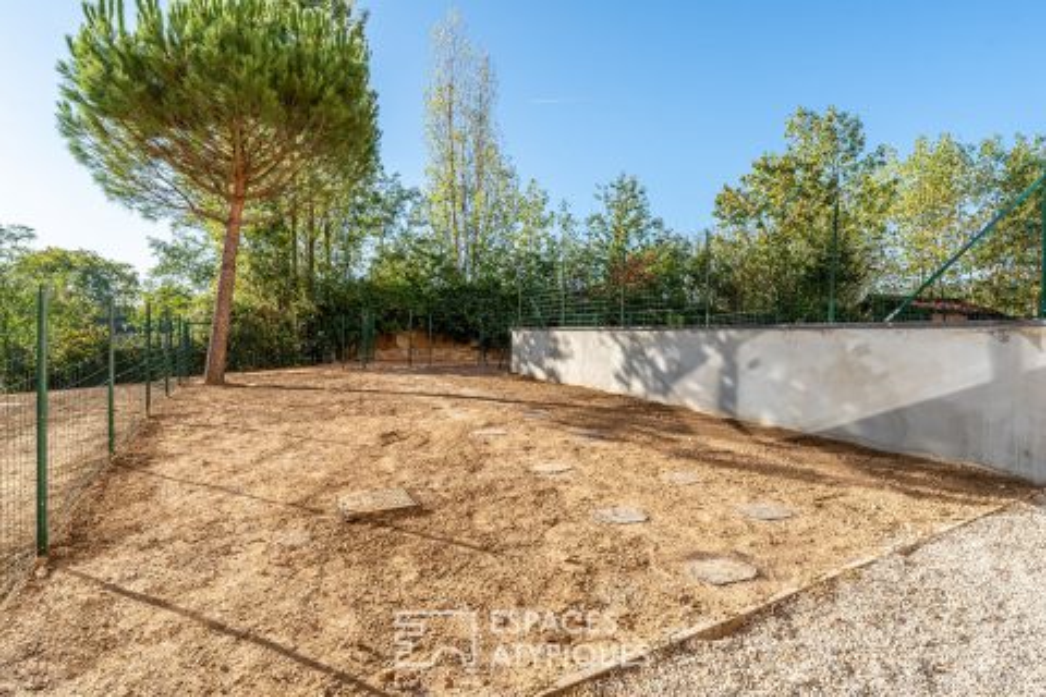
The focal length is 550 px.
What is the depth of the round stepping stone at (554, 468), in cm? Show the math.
Edges: (531, 468), (572, 468)
Actual span ≈ 37.6 cm
Span in pixels = 572 - 531 = 41 px
Distance = focal length * actual span / span in pixels = 550 * 37.6 / 41 = 504.4 cm
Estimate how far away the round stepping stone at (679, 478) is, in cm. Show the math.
Edges: (662, 477), (701, 478)
Actual span ≈ 34.3 cm
Span in pixels = sqrt((701 - 662)^2 + (478 - 477)^2) = 39 px
Distance = focal length * actual span / span in pixels = 550 * 34.3 / 39 = 483.7 cm
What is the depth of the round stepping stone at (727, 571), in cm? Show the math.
Edges: (691, 573), (757, 569)
Actual span ≈ 37.1 cm
Span in pixels = sqrt((757 - 691)^2 + (573 - 569)^2) = 66 px
Distance = focal length * actual span / span in pixels = 550 * 37.1 / 66 = 309.2 cm
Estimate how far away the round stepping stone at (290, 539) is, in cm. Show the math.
Edges: (274, 540), (311, 537)
Actual span ≈ 23.4 cm
Span in pixels = sqrt((311 - 274)^2 + (540 - 537)^2) = 37 px
Distance = focal length * actual span / span in pixels = 550 * 23.4 / 37 = 347.8 cm
